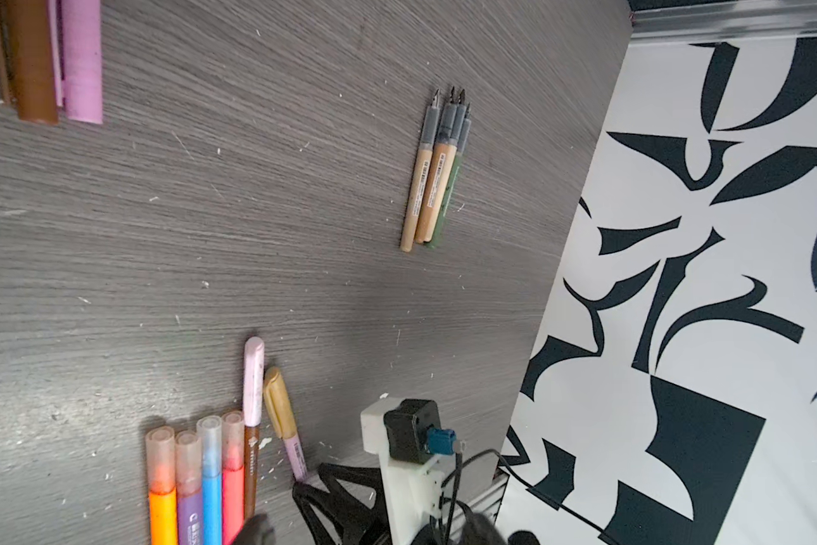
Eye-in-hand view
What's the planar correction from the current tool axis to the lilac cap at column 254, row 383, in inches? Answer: Shift 2.7 in left and 3.4 in down.
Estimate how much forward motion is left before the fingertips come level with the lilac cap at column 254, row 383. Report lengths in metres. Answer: Approximately 0.168 m.
